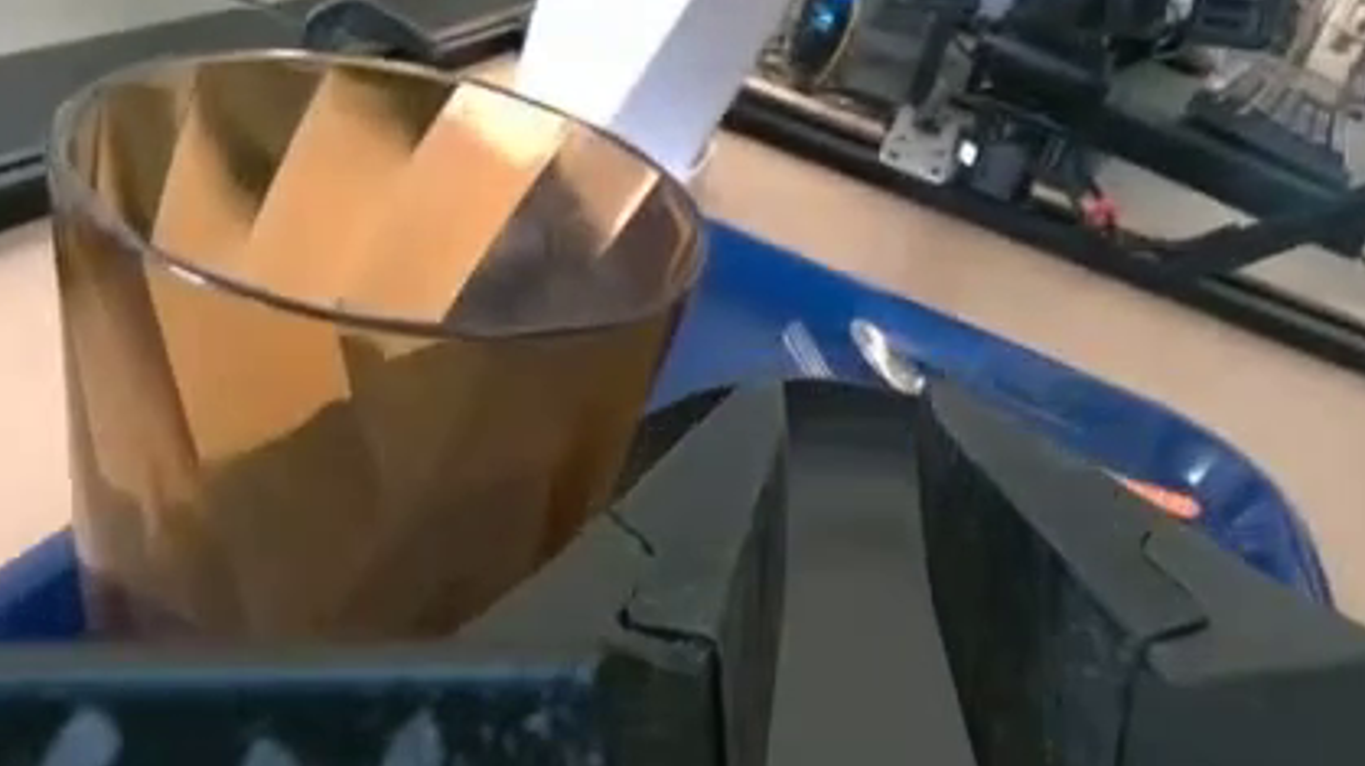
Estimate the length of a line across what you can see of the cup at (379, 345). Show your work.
Real span ≈ 7.5 cm
Edge pixels: (63, 345), (669, 345)
Apparent span = 669 − 63 = 606 px
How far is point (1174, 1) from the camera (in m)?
0.558
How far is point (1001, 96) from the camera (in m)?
0.744
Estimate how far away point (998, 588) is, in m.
0.086
